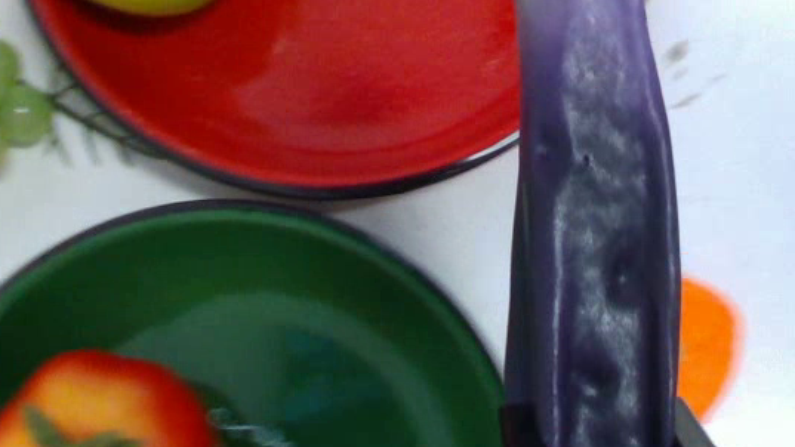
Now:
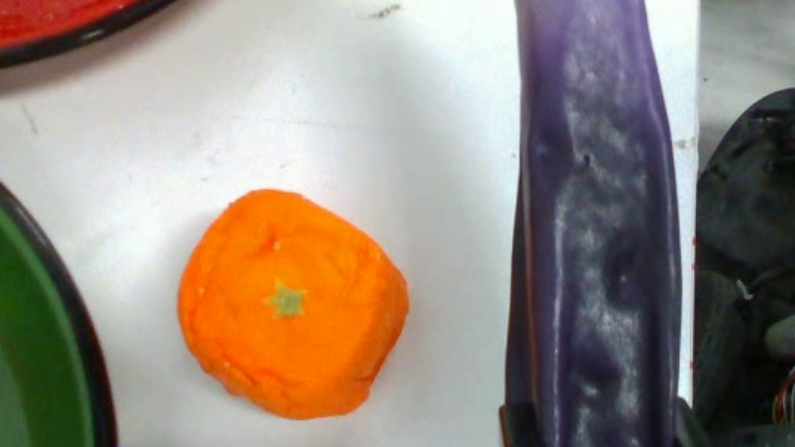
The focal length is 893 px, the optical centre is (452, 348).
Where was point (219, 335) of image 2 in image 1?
hidden
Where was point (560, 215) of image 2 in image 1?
moved
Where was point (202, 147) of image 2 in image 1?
hidden
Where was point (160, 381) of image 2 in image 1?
hidden
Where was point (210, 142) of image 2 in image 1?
hidden
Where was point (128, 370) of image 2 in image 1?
hidden
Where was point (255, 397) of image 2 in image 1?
hidden
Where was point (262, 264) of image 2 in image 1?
hidden
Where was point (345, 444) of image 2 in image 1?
out of view
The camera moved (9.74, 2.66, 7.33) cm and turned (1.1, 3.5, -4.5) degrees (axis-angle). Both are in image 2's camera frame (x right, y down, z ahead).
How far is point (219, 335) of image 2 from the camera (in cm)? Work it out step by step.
In image 1: hidden, so can't triangulate
Depth ≈ 22.4 cm
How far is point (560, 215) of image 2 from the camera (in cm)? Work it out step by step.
In image 1: it moved, so can't triangulate
Depth ≈ 17.0 cm
